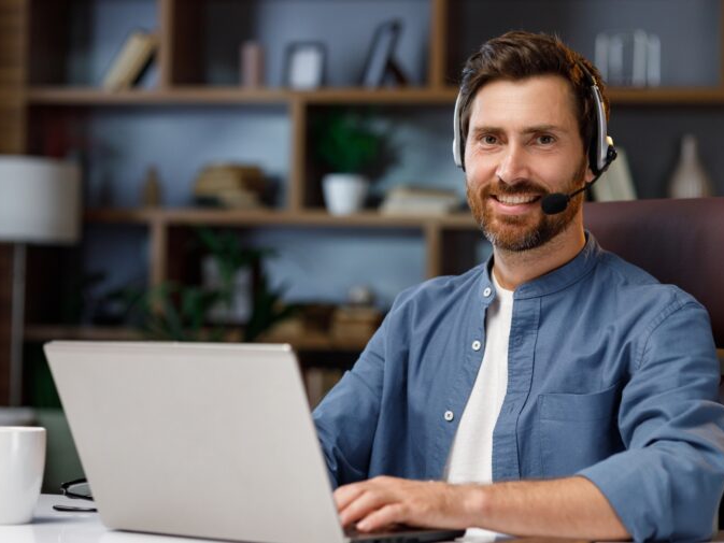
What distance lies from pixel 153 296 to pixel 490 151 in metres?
4.10

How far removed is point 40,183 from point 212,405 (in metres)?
4.87

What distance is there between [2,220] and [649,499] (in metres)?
4.77

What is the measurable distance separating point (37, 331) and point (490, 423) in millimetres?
4558

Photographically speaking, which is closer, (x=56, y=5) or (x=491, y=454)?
(x=491, y=454)

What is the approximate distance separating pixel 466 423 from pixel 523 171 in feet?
1.08

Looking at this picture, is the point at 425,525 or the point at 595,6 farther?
the point at 595,6

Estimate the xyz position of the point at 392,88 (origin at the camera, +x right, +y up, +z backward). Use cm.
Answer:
(10, 60, -670)

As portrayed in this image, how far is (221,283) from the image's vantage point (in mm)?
7027

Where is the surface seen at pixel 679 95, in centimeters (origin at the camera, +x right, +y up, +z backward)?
(98, 55, -630)

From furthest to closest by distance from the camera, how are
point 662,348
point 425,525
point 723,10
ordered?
point 723,10 → point 662,348 → point 425,525

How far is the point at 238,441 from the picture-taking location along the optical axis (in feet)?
5.85

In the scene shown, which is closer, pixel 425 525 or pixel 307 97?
pixel 425 525

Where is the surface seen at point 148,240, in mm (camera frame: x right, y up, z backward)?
(-768, 113, -7351)

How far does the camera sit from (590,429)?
2383mm

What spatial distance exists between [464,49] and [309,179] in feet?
2.24

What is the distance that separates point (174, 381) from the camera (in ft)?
5.86

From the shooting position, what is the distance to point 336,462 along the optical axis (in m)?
2.59

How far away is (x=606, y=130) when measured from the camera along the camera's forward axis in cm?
263

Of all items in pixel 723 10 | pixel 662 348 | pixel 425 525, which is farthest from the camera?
pixel 723 10

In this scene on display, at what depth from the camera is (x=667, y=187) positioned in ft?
21.6

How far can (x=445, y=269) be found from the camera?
6.72m

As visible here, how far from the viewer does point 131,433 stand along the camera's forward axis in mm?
1901
